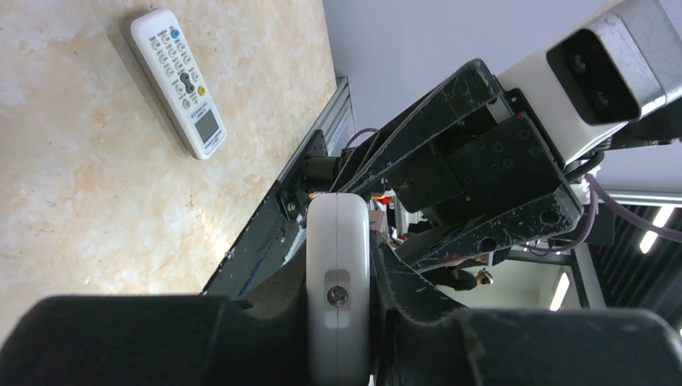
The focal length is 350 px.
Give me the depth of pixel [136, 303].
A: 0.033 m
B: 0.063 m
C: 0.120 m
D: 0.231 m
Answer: A
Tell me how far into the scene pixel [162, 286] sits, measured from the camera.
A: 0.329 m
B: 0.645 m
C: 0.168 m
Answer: A
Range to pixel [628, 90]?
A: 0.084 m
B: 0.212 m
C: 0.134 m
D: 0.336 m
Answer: C
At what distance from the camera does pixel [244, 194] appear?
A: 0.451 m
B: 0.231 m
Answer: A
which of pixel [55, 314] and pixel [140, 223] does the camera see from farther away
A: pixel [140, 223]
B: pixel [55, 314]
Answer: A
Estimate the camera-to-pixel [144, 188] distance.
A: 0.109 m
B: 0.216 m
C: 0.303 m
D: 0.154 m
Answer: C
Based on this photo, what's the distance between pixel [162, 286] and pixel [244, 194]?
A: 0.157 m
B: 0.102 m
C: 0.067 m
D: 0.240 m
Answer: A
